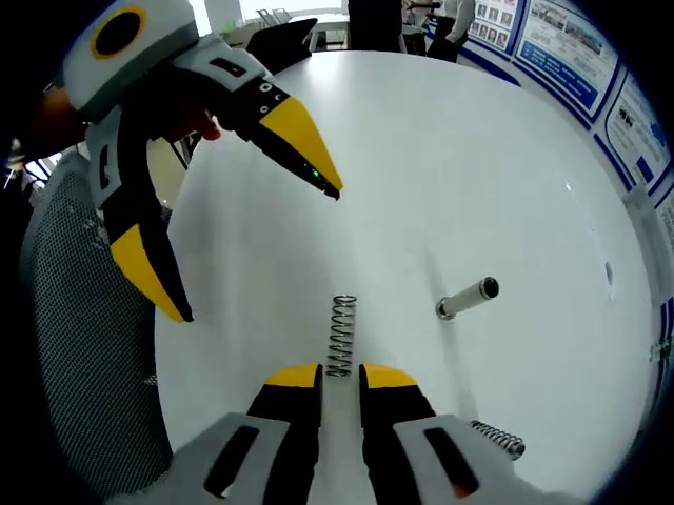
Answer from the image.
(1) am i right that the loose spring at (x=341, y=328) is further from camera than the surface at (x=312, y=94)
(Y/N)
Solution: N
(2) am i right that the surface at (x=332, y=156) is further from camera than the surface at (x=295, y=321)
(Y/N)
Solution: Y
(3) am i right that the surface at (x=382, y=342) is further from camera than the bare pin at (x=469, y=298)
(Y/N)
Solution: Y
